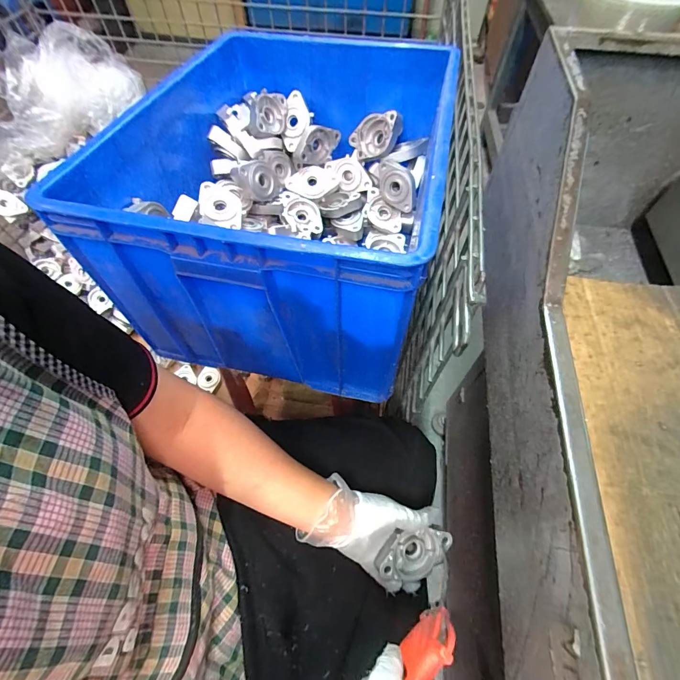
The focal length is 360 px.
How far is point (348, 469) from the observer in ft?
1.505

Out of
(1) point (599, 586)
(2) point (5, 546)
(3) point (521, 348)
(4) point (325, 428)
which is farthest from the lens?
(4) point (325, 428)

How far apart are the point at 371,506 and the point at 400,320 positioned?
22.5 cm

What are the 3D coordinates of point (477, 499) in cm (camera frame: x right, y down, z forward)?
(27.2, 31.5, 71.4)

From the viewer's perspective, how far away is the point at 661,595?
0.225m

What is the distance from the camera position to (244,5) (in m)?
0.904

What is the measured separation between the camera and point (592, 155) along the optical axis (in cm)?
52.9

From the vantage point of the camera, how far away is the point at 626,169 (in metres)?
0.536

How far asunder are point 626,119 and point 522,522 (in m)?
0.531

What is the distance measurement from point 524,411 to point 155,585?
0.370 meters

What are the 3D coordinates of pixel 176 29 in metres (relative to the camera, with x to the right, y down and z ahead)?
(-0.438, -0.832, 0.971)

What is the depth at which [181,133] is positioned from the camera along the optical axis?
0.572 m

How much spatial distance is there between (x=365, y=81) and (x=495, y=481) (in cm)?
69.1

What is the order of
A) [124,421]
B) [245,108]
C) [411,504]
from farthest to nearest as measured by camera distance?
[245,108]
[411,504]
[124,421]

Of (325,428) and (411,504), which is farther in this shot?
(325,428)

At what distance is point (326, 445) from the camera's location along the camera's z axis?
0.477 meters

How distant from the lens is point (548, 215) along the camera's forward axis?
1.122 ft

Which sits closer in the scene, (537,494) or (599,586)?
(599,586)

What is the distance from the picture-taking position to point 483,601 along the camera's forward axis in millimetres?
611

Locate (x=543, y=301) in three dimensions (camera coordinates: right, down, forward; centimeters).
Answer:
(18.3, -3.4, 32.6)

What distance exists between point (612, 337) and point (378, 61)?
1.957ft

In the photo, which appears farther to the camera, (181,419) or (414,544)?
(414,544)

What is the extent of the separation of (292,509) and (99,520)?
0.723 feet
